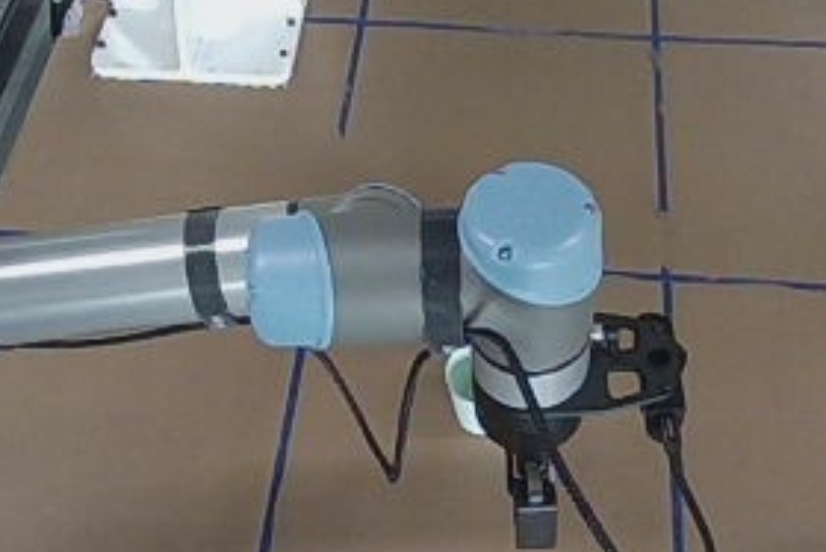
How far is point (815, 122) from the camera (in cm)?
137.8
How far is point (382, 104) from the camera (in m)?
1.390
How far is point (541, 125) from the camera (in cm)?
137.2
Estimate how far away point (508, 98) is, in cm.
139.7
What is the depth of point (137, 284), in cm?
71.3
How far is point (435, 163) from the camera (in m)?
1.331
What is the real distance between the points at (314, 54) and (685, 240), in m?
0.552
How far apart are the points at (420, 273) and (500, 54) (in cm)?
92.4
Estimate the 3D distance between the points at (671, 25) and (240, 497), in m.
0.853
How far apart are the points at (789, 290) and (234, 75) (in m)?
0.742
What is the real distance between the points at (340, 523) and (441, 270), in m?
0.550
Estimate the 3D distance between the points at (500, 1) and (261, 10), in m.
0.326
